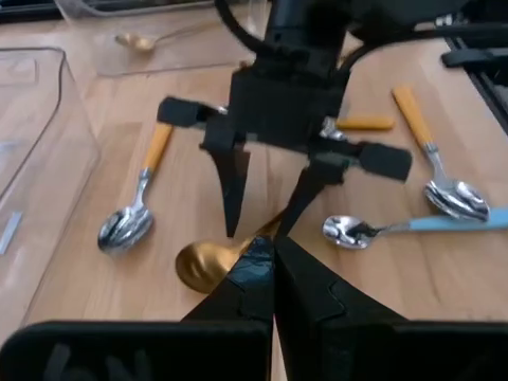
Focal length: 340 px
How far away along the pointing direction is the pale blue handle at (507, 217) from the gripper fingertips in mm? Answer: 148
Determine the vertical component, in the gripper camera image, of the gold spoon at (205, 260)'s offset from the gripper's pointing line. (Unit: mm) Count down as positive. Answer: 72
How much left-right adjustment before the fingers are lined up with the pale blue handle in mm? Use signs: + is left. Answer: -204
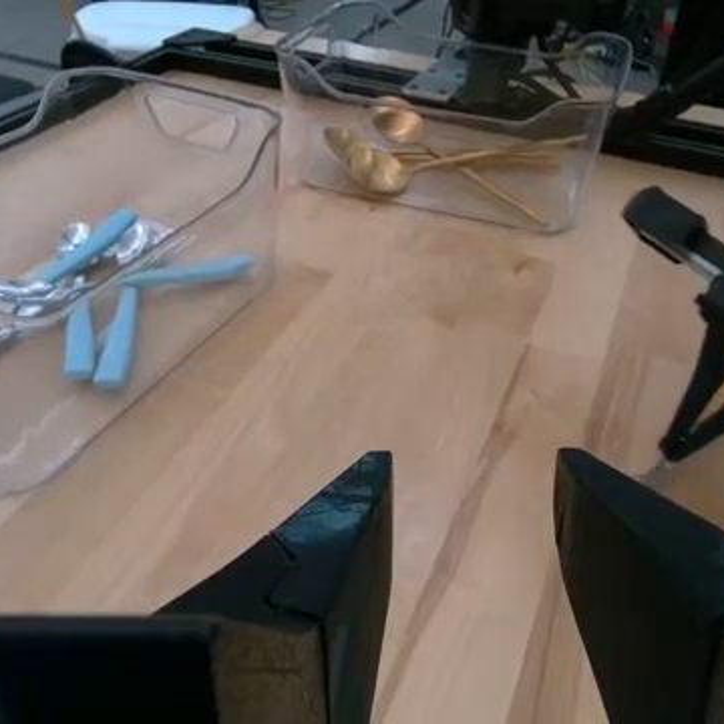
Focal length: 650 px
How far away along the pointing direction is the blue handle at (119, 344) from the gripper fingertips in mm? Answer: 261
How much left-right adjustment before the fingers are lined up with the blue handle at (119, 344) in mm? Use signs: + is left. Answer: 176
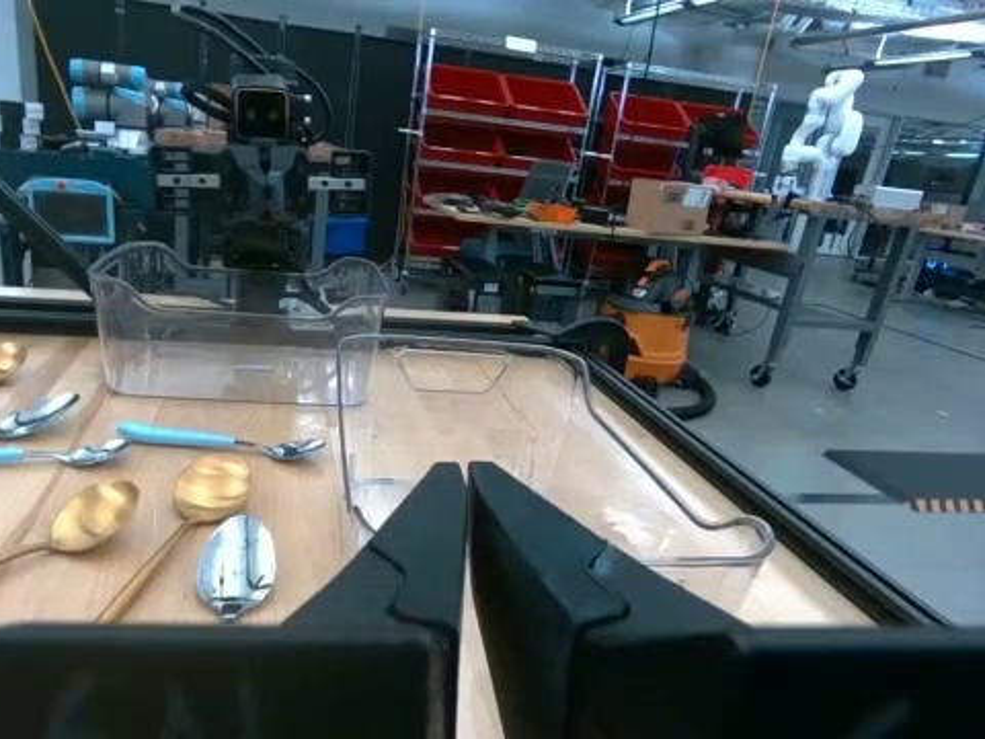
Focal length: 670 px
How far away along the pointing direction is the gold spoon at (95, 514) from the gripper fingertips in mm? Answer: 225
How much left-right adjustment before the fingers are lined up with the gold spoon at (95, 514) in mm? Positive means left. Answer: 184
